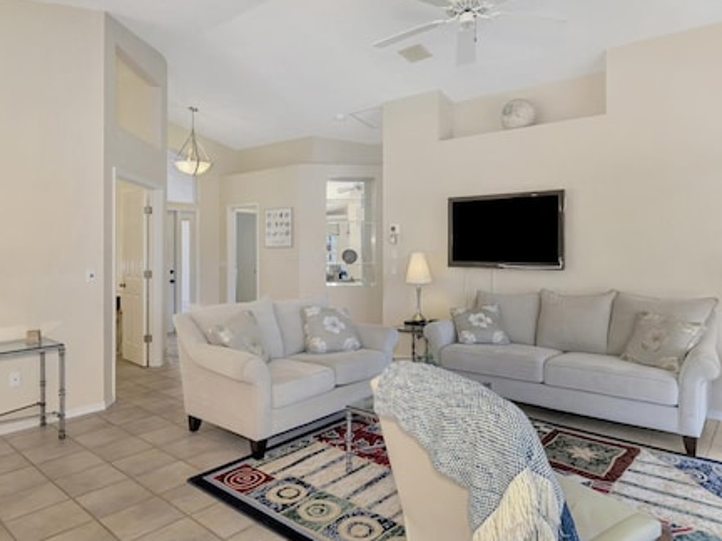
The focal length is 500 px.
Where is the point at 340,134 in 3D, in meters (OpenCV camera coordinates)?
(-0.32, -2.05, 7.34)

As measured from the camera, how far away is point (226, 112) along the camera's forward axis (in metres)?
7.05

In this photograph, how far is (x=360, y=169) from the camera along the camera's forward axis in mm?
7515

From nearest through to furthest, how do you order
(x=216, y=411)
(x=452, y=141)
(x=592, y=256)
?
(x=216, y=411) → (x=592, y=256) → (x=452, y=141)

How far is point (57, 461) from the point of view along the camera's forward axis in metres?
3.24

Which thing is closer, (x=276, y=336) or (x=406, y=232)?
(x=276, y=336)

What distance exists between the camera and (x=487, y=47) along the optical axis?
4519mm

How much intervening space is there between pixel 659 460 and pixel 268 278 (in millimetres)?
5922

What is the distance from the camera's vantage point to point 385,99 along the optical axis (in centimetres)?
580

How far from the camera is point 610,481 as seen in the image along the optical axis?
2987 mm

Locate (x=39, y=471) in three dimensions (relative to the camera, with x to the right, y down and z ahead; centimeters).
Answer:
(-197, 123, 310)

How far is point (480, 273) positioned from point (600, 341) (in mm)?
1461

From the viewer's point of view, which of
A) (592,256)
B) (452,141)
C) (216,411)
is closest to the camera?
(216,411)

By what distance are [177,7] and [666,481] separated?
4.91 meters

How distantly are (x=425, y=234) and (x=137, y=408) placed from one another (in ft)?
11.1

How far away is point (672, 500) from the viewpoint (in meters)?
2.78

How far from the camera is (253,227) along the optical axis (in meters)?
9.04

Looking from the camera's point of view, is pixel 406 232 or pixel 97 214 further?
pixel 406 232

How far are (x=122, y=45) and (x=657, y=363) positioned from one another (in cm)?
508

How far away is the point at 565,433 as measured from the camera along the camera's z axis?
3723mm

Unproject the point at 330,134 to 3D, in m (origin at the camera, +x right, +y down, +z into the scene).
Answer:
(-0.47, -2.06, 7.37)

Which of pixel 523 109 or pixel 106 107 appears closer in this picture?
pixel 106 107

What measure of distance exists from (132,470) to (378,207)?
5164mm
